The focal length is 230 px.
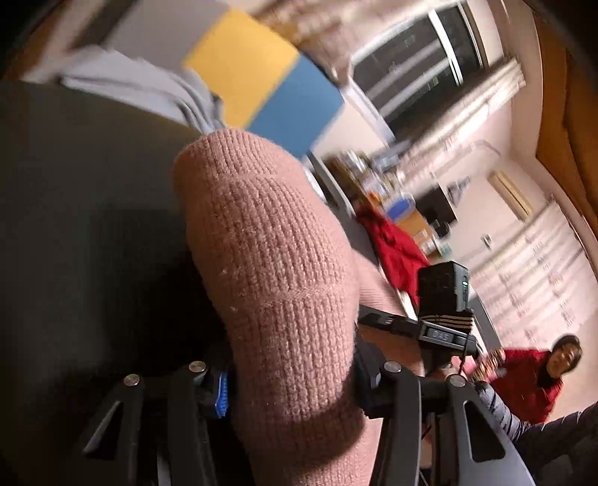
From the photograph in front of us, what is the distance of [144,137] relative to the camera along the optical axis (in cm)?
24.5

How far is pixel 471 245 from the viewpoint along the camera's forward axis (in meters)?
2.473

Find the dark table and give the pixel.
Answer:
[82,232]

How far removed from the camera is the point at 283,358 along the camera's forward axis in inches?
2.90

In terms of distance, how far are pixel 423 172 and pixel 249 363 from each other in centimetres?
201.1

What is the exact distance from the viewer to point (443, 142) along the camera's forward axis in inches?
54.05

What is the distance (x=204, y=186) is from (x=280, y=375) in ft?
0.265

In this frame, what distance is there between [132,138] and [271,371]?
331mm

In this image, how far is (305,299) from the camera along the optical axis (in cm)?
7.8

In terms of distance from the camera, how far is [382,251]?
70.8 cm

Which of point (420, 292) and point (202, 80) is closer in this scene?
point (420, 292)

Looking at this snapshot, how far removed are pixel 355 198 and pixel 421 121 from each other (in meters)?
0.998

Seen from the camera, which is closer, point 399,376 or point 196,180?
point 399,376

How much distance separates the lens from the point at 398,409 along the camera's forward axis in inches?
2.04

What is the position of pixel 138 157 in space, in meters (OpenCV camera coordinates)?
(-0.192, -0.126, 0.216)

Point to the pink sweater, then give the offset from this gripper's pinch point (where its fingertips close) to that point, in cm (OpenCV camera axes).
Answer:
(277,269), offset (-0.6, -3.2, -5.2)

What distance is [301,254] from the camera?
0.081 metres

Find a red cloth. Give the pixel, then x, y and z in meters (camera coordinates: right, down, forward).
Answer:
(396, 251), at (0.346, -0.031, 0.721)

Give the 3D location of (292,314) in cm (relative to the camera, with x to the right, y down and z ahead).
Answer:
(-0.1, 1.8, 7.6)

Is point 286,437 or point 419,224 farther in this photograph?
point 419,224
